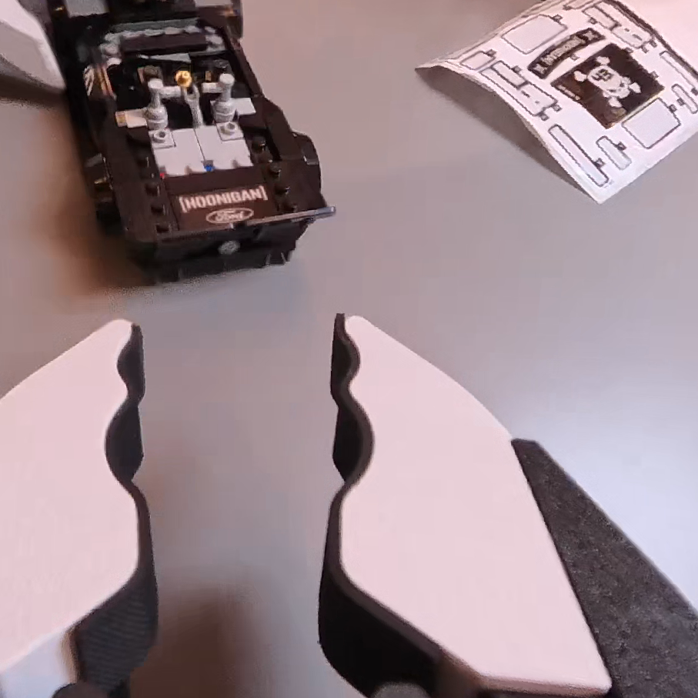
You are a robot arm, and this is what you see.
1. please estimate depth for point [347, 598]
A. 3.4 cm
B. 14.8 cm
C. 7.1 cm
C.
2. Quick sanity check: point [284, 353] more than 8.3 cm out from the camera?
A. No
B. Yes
B.
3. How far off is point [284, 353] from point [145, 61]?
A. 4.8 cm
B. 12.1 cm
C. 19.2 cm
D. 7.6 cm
B.
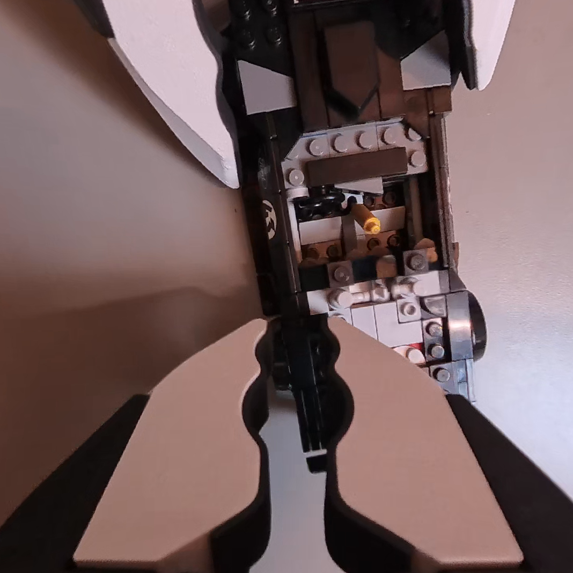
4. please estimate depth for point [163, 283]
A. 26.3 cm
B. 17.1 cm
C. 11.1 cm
B.
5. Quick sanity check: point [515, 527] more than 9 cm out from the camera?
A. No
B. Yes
A.
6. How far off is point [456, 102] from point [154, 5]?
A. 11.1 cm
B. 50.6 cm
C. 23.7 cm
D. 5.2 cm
A.
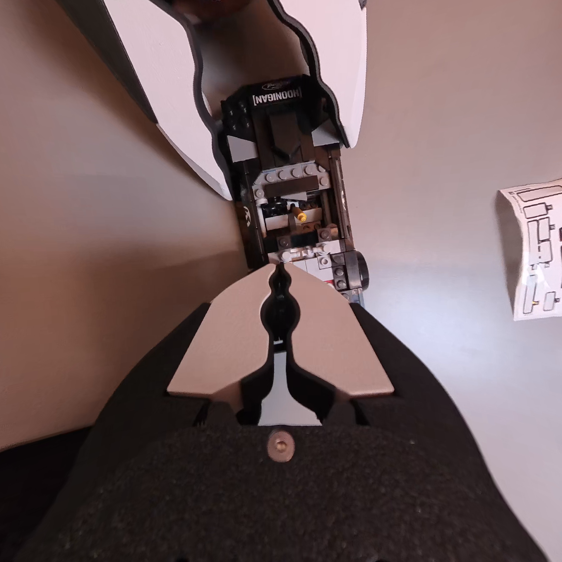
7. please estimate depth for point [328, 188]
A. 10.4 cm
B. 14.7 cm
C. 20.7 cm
B.
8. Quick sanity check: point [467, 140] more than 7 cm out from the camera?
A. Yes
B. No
A.
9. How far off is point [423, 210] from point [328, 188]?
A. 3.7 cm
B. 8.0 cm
B.
